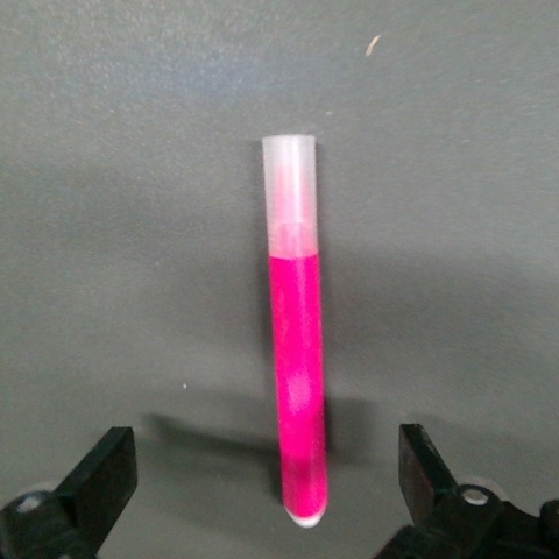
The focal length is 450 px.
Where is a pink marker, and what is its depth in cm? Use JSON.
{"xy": [289, 154], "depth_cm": 13.7}
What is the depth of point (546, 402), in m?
0.162
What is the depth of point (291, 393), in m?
0.148
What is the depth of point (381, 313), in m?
0.154
